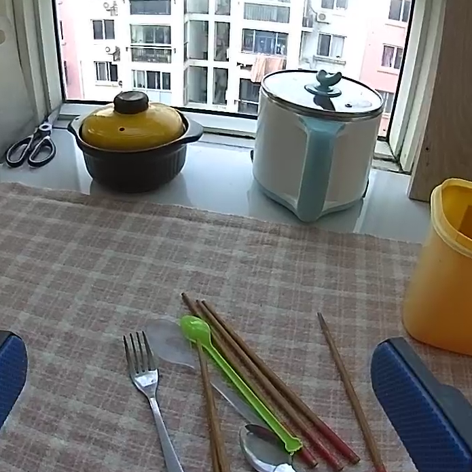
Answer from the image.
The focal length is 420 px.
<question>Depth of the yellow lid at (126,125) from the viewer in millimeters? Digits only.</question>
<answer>546</answer>
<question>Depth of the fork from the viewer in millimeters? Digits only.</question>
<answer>373</answer>
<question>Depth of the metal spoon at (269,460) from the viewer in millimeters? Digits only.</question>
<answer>283</answer>
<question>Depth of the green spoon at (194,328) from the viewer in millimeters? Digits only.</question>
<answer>390</answer>
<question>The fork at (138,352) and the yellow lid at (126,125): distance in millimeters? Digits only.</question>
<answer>306</answer>
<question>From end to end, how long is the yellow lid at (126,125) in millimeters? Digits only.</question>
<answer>141</answer>
